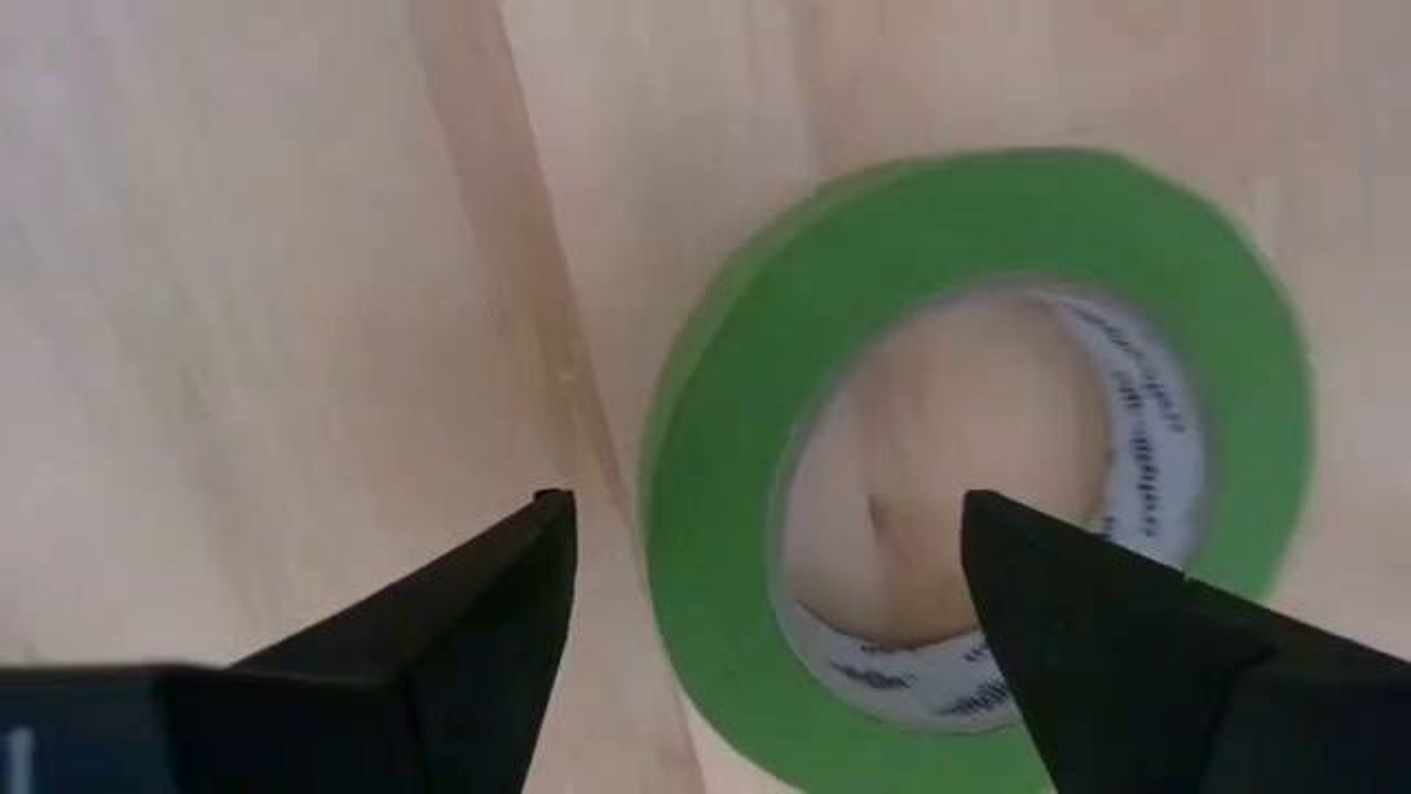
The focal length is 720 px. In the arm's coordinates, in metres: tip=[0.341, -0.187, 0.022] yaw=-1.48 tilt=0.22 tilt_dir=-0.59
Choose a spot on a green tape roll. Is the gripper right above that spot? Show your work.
Green tape roll: pixel (1061, 217)
Where the gripper would land: (767, 513)
Error right in the image ≈ 0.046 m
Error up in the image ≈ 0.047 m
Image right, in the arm's axes = (cos(yaw), sin(yaw)) = (cos(-1.48), sin(-1.48)) = (0.091, -0.996)
Image up, in the arm's axes = (-sin(yaw), cos(yaw)) = (0.996, 0.091)
Move = error right × image right + error up × image up = 0.046 × (0.091, -0.996) + 0.047 × (0.996, 0.091) = (0.051, -0.042) m
Goal = tip + move = (0.341, -0.187) + (0.051, -0.042) = (0.392, -0.229) m
Distance to move = √(0.051² + (-0.042)²) = 0.066 m
Lined up (within 0.02 m)? 0.066 ≥ 0.02, so no
